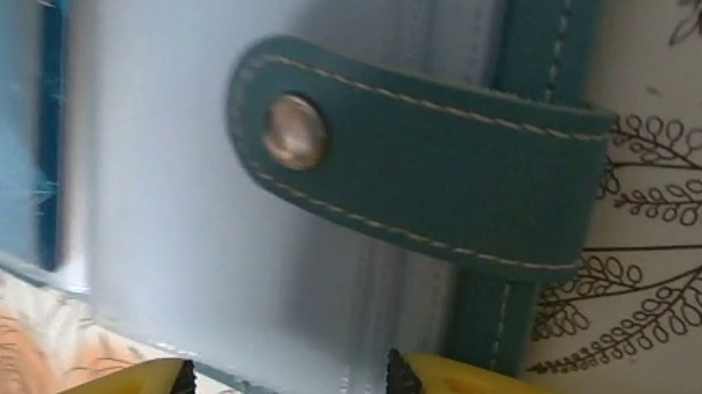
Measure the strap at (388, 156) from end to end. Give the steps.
Real size ~ 4.7 cm
Opposite edges: (230, 119), (592, 205)
Size in the image = sqrt((592 - 230)**2 + (205 - 119)**2) = 372 px
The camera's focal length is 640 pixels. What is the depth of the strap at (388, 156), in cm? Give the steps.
Depth = focal length * real size / size in the image = 640 * 4.7 / 372 = 8.1 cm
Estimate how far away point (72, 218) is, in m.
0.129
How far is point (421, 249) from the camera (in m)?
0.081
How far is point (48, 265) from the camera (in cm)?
13.4
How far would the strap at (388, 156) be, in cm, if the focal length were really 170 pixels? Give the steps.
Depth = focal length * real size / size in the image = 170 * 4.7 / 372 = 2.1 cm
